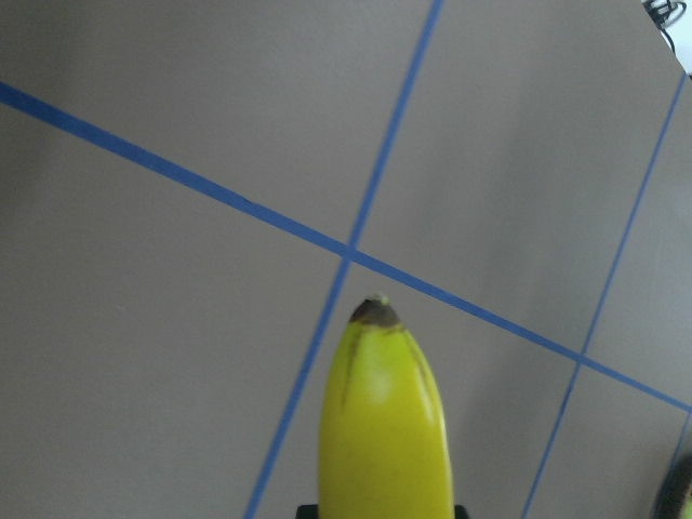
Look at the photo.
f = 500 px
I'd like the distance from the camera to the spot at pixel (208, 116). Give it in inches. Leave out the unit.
13.0
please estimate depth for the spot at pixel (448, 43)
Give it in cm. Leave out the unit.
43.0
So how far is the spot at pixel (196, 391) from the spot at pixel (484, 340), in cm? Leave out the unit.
30.5
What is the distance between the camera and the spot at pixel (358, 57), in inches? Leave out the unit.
15.2
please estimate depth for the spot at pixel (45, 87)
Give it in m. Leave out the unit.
0.279
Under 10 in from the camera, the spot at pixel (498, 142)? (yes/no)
no
